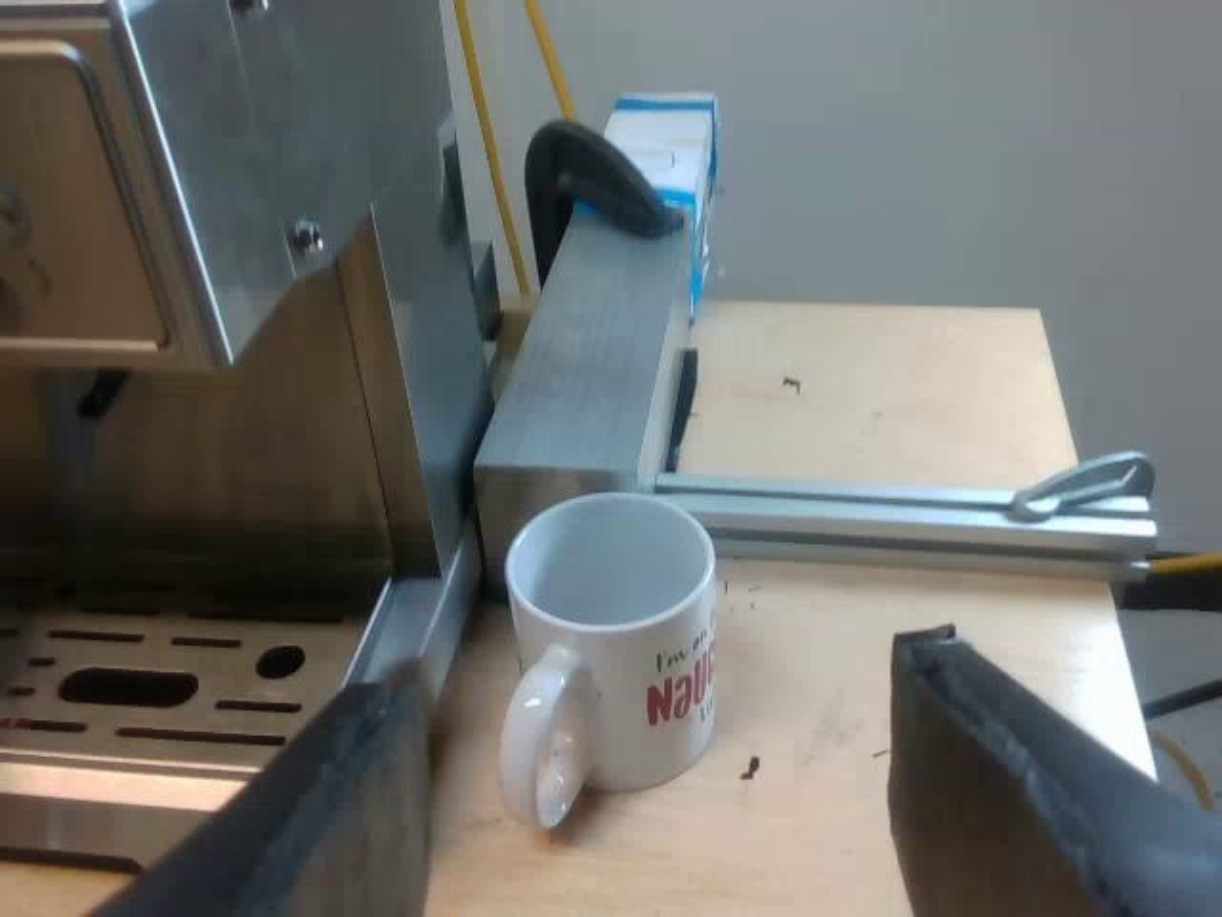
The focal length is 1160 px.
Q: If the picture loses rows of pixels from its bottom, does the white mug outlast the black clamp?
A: no
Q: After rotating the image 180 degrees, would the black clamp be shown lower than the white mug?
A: yes
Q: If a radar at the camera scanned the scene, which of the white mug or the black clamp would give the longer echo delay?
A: the black clamp
